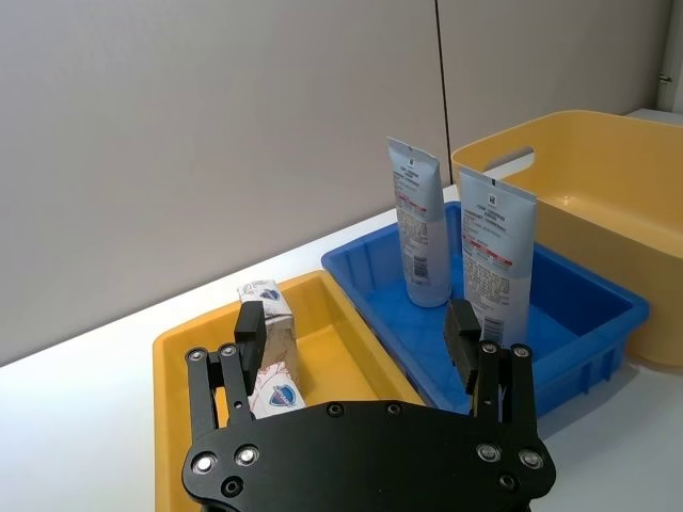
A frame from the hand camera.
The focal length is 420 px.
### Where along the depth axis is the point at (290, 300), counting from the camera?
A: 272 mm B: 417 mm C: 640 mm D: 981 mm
B

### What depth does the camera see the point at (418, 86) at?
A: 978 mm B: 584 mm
B

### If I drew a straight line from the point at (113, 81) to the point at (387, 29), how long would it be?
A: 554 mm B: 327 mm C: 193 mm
B

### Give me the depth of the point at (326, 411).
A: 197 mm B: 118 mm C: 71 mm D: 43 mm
B

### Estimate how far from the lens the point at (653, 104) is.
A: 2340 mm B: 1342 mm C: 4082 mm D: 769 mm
D

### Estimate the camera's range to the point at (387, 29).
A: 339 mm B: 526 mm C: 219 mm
B

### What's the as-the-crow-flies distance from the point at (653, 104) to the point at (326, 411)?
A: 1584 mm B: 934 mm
B

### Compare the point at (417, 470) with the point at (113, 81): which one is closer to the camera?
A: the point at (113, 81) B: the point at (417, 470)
B

